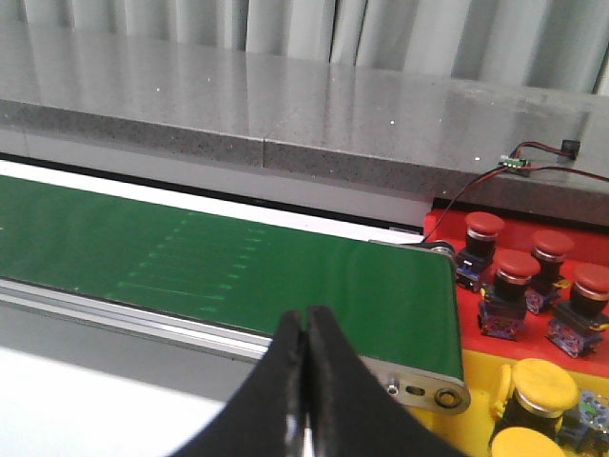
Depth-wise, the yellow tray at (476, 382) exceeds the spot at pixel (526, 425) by 7.2 centimetres.
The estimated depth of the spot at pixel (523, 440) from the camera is 24.8 centimetres.
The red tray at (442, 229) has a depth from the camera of 58.2 centimetres.
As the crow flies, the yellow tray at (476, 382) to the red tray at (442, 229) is 24.1 centimetres.
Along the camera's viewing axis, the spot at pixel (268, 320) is 32.6 centimetres out.
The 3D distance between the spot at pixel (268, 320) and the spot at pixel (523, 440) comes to 16.6 centimetres.
